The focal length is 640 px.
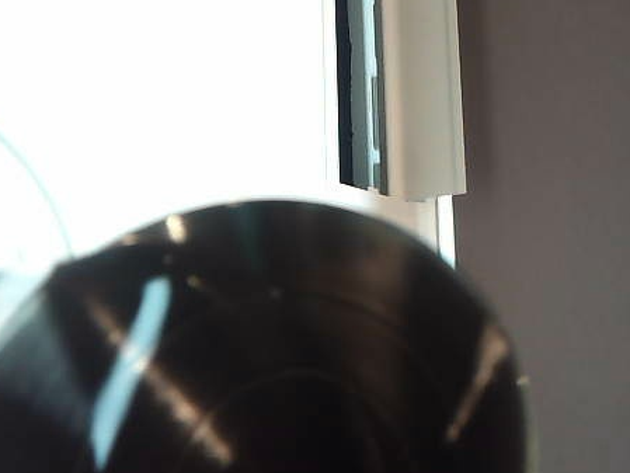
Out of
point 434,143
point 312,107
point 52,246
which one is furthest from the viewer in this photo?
point 434,143

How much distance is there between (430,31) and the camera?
0.546 metres

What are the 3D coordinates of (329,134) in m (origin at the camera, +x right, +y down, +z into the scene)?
(0.010, -0.076, 0.474)

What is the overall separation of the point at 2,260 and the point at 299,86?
237 millimetres

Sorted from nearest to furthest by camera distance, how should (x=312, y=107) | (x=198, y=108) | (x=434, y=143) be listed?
(x=198, y=108)
(x=312, y=107)
(x=434, y=143)

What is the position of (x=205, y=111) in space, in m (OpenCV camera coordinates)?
(-0.065, -0.075, 0.390)

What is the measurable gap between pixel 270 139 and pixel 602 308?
0.883 feet

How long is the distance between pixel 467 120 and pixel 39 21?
34.9cm

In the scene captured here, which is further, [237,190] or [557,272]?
[557,272]

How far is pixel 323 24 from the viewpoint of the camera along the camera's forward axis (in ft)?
1.598

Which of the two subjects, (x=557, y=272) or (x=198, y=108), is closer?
(x=198, y=108)

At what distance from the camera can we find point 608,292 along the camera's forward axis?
452 millimetres

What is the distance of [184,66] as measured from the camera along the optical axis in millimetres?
382

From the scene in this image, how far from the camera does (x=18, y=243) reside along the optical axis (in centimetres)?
29.9

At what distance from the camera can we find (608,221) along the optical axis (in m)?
0.456

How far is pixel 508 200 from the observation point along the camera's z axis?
514 mm

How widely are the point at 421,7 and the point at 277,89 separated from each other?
19.3 centimetres

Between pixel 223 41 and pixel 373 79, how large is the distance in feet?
0.541

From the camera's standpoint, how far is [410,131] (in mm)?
545

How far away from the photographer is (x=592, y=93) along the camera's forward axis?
473 mm

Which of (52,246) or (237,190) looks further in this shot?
(237,190)

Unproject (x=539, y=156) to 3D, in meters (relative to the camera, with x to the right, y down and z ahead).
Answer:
(0.180, -0.064, 0.498)

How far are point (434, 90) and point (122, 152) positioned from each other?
0.951 ft
